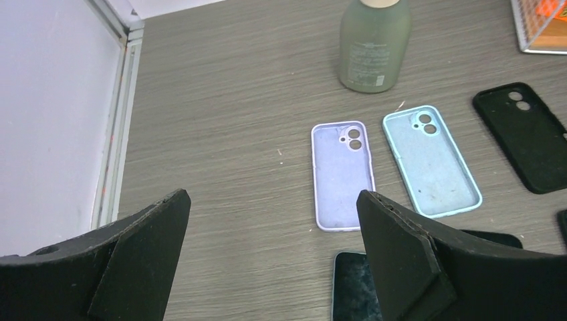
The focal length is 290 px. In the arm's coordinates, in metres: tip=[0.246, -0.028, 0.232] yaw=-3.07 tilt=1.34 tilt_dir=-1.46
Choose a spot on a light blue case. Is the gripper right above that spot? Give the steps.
Light blue case: at (442, 187)
Spot straight below the gripper: (308, 259)
Error right in the picture: about 0.169 m
Error up in the picture: about 0.081 m
Picture right, in the arm's axes = (cos(yaw), sin(yaw)) = (cos(-3.07), sin(-3.07)) = (-0.997, -0.072)
Picture up, in the arm's axes = (-sin(yaw), cos(yaw)) = (0.072, -0.997)
Move = error right * picture right + error up * picture up = 0.169 * (-0.997, -0.072) + 0.081 * (0.072, -0.997) = (-0.163, -0.093) m
New position = tip + move = (0.246, -0.028) + (-0.163, -0.093) = (0.083, -0.121) m
Length of the move = sqrt((-0.163)^2 + (-0.093)^2) = 0.188 m
Lined up (within 0.02 m)? 0.188 >= 0.02, so no
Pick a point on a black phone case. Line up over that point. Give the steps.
Black phone case: at (528, 130)
Spot straight below the gripper: (308, 259)
Error right in the picture: about 0.292 m
Error up in the picture: about 0.152 m
Picture right, in the arm's axes = (cos(yaw), sin(yaw)) = (cos(-3.07), sin(-3.07)) = (-0.997, -0.072)
Picture up, in the arm's axes = (-sin(yaw), cos(yaw)) = (0.072, -0.997)
Move = error right * picture right + error up * picture up = 0.292 * (-0.997, -0.072) + 0.152 * (0.072, -0.997) = (-0.280, -0.173) m
New position = tip + move = (0.246, -0.028) + (-0.280, -0.173) = (-0.034, -0.201) m
Length of the move = sqrt((-0.280)^2 + (-0.173)^2) = 0.329 m
Already lined up (within 0.02 m)? 0.329 >= 0.02, so no
